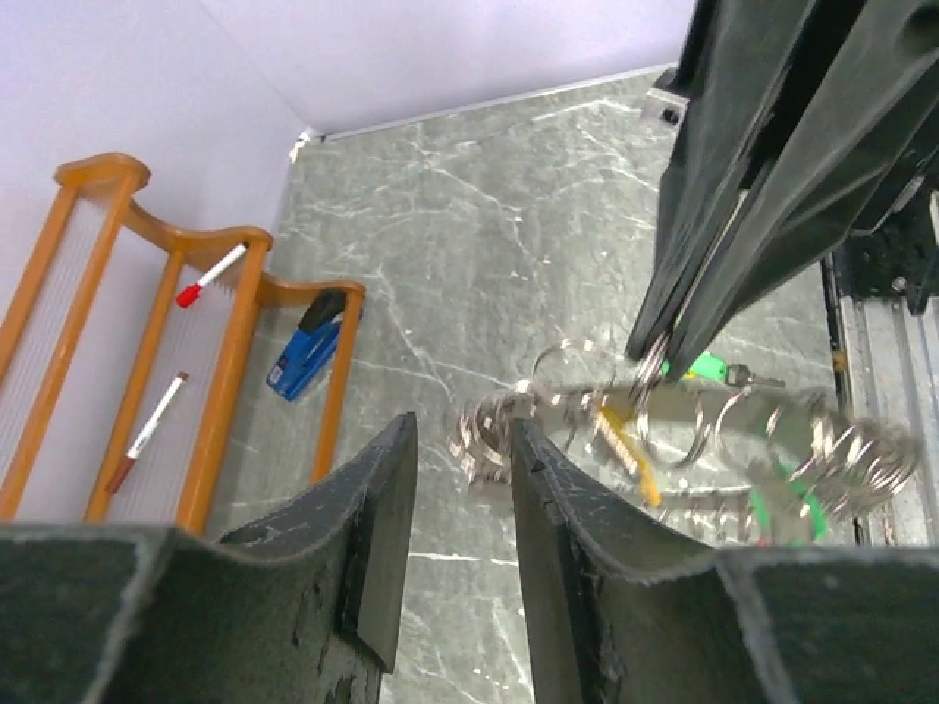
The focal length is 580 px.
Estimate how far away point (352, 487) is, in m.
0.094
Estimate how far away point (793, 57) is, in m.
0.116
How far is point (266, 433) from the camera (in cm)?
73.7
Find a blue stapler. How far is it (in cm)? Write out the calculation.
Location: (308, 352)
Edge pixels: (282, 395), (344, 292)
Span in pixels = sqrt((344 - 282)**2 + (395 - 292)**2) = 120 px
Actual span ~ 15.1 cm
Depth = focal length * actual span / span in pixels = 580 * 15.1 / 120 = 73.0 cm
